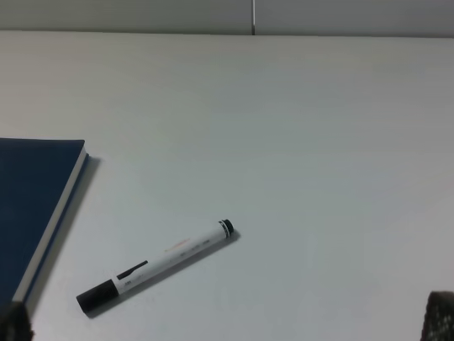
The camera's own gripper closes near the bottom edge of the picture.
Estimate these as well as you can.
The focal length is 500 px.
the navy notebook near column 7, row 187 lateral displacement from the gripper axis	20 centimeters left
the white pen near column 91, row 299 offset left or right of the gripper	10 centimeters left
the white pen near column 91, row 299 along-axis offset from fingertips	25 centimeters
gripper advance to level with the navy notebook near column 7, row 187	36 centimeters
